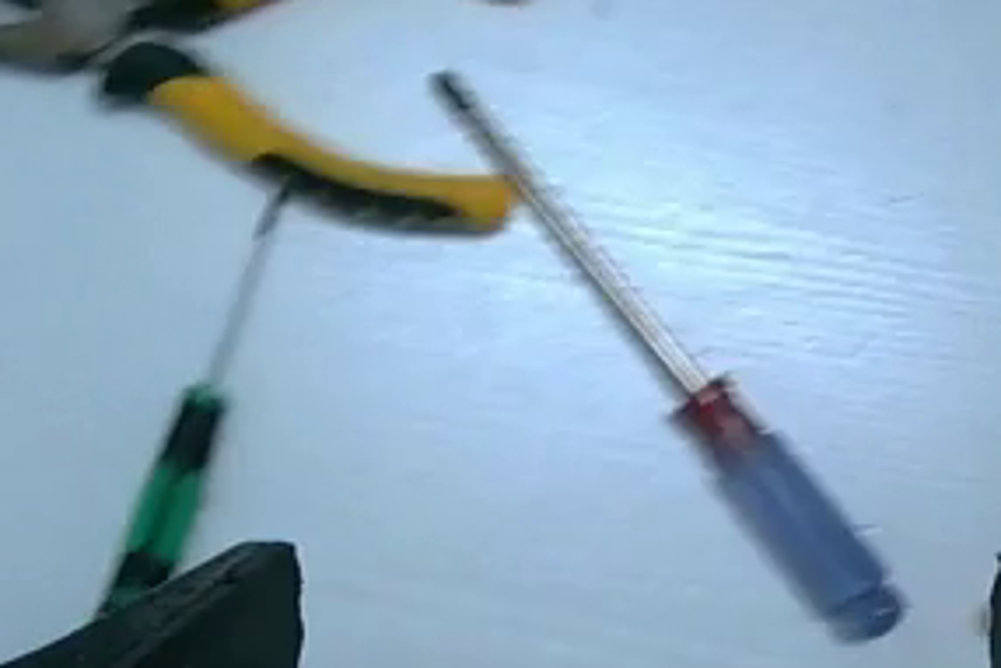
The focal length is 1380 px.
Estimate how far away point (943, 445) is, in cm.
34.7
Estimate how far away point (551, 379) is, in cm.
33.3
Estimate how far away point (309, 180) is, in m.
0.319
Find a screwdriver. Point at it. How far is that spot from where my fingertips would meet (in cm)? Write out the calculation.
Where the fingertips would meet: pixel (638, 581), depth ≈ 14.9 cm
Screwdriver: pixel (764, 480), depth ≈ 33.0 cm
Forward = object depth - fingertip depth = 33.0 - 14.9 = 18.1 cm
Right of the fingertips ≈ 2.4 cm
Down from the fingertips ≈ -0.4 cm
Total distance = sqrt(forward^2 + right^2 + down^2) = sqrt(18.1^2 + 2.4^2 + (-0.4)^2) = 18.3 cm
